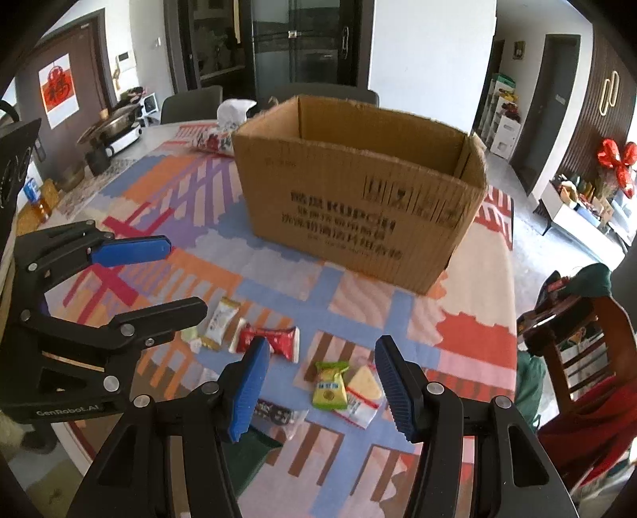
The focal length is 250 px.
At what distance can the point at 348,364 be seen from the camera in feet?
0.697

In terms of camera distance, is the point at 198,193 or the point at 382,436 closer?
the point at 382,436

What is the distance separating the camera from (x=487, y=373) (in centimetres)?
20.6

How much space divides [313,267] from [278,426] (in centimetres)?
17.9

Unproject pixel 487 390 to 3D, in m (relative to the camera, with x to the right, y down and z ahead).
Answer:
(0.175, 0.123, 0.195)

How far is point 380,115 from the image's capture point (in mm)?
253

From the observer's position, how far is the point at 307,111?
0.283 m

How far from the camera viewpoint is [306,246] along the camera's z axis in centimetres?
28.8

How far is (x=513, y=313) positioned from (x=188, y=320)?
0.350 metres

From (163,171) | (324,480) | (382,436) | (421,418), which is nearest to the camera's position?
(421,418)

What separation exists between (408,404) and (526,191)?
308.3cm

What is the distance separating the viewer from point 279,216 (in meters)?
0.263

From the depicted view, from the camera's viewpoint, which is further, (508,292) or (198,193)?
(198,193)

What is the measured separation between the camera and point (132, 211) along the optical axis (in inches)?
14.49

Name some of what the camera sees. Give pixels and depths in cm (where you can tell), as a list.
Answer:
- white-and-gold packet (221, 319): 23.6 cm
- yellow wedge (364, 389): 19.8 cm
- green packet (329, 385): 19.6 cm
- red packet (271, 339)
- open cardboard box (358, 199): 20.1 cm

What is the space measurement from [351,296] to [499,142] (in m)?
3.594

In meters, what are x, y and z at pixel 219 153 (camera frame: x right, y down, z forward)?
(-0.227, -0.269, 0.464)

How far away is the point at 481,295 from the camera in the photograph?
0.266 metres
